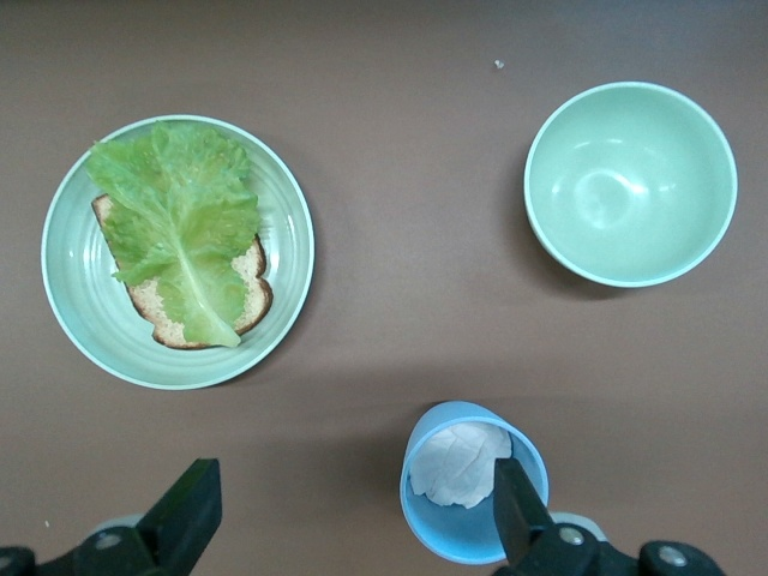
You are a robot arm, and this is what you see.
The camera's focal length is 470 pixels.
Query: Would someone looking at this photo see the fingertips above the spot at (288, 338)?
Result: No.
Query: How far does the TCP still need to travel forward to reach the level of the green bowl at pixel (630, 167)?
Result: ~18.8 cm.
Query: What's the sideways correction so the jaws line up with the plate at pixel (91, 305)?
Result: Left by 21.2 cm.
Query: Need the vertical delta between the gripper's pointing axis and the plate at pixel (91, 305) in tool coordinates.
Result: Up by 3.7 cm.
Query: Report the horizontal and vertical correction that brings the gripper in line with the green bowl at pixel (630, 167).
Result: Right by 18.8 cm, up by 13.9 cm.
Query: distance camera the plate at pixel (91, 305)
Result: ~34.6 cm.
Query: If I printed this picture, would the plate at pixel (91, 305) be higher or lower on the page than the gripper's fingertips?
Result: Higher.
